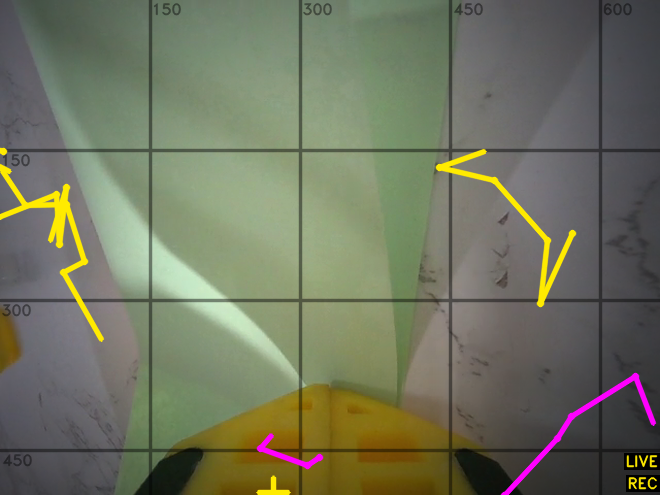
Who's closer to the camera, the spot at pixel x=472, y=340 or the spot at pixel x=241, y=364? spot at pixel x=472, y=340
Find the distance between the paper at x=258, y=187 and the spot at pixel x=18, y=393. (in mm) 244
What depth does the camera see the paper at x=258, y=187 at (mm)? 94
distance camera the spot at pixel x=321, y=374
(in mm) 93
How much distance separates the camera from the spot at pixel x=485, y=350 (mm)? 71
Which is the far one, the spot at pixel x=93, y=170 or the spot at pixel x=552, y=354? spot at pixel x=93, y=170
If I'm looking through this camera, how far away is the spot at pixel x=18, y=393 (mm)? 239
